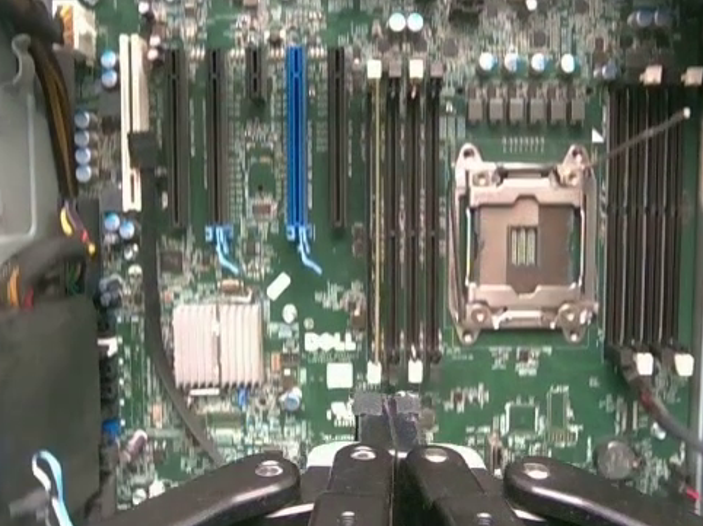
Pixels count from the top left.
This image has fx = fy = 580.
Prompt: How far off is the motherboard near (247, 418) from whoever took this picture?
Response: About 30.6 cm.

Prompt: Estimate the camera's range to the open silver processor socket near (524, 238).
Response: About 29.5 cm.

Prompt: What's the camera depth reading for the surface at (149, 462)?
Response: About 30.9 cm.

Prompt: i need the depth for the surface at (266, 28)
Response: About 28.7 cm.

